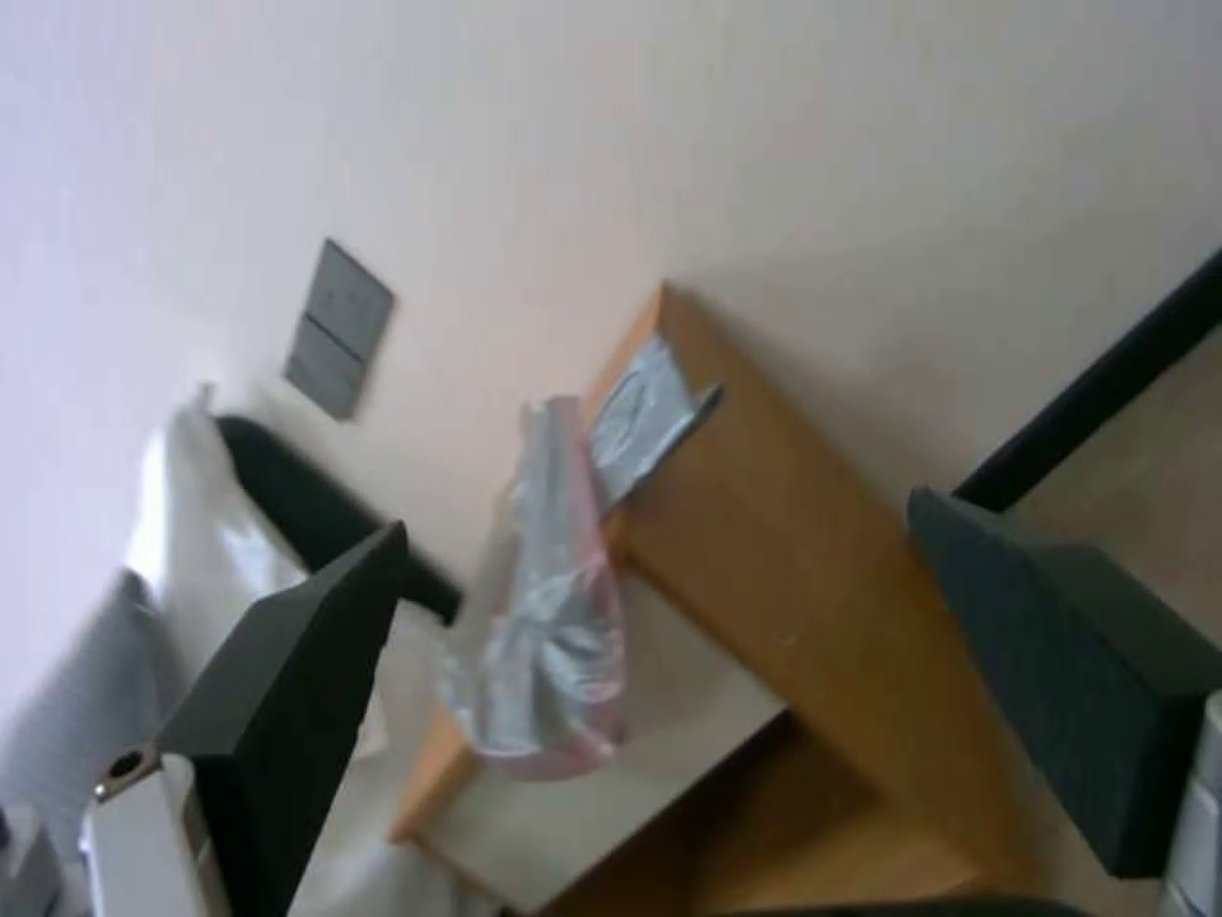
> Does the wall switch plate stretch wider than 6.9cm? Yes or no?
yes
> If I'm looking through this camera, how far away is the wall switch plate? [cm] Roughly is fine.
~76cm
> Let me know the length of the wall switch plate. [cm] Roughly is fine.
~17cm
